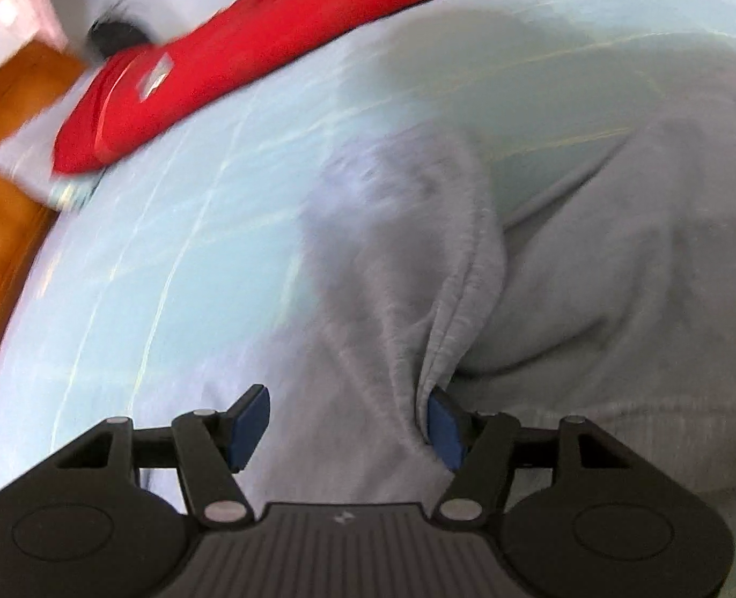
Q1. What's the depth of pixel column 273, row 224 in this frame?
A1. 32.8 cm

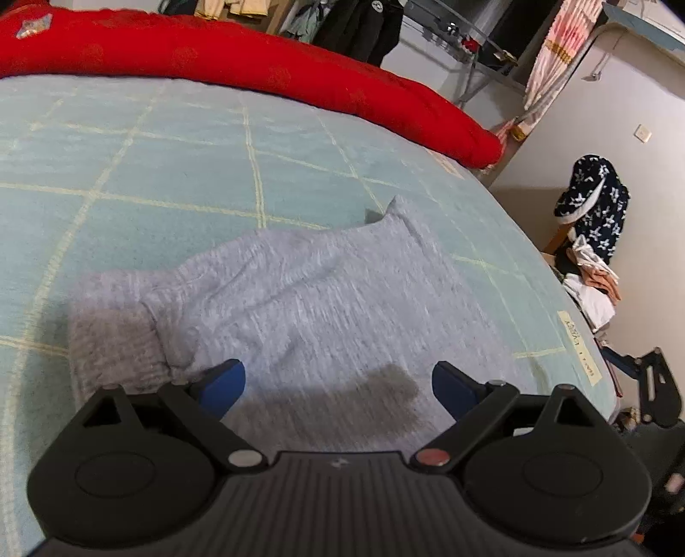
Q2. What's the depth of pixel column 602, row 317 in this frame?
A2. 97.0 cm

